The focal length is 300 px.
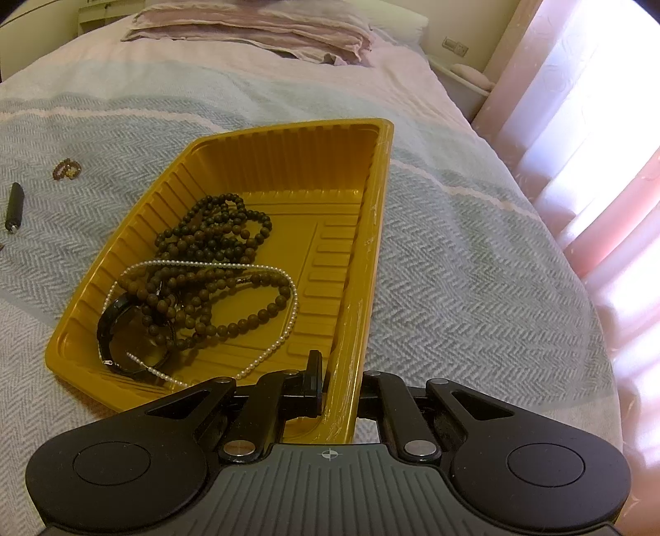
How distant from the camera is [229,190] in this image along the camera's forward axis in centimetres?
30.2

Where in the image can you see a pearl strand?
(295, 305)

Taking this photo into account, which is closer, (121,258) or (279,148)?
(121,258)

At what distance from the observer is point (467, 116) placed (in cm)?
146.3

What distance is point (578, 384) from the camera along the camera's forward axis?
25.9 cm

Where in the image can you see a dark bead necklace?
(215, 239)

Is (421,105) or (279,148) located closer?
(279,148)

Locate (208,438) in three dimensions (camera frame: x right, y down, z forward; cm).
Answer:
(-2.8, 3.6, 6.1)

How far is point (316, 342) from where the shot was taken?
0.194 m

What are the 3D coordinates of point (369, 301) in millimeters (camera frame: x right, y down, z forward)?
(16, 7, 125)

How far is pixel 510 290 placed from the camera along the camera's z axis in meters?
0.311

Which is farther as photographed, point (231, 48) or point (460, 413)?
point (231, 48)

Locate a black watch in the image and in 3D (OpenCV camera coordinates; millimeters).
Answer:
(128, 334), at (-143, 35, 183)

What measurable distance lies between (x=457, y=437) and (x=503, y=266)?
0.333 metres

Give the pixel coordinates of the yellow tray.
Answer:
(373, 230)

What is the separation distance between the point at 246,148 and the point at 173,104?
0.743 ft

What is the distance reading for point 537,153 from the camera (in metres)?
1.054

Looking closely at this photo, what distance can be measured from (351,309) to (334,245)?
0.125m

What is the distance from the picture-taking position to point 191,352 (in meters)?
0.196

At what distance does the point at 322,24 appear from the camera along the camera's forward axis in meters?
0.612

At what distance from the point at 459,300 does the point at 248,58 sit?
718 mm

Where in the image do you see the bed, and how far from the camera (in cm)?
[474, 267], 31.8 cm
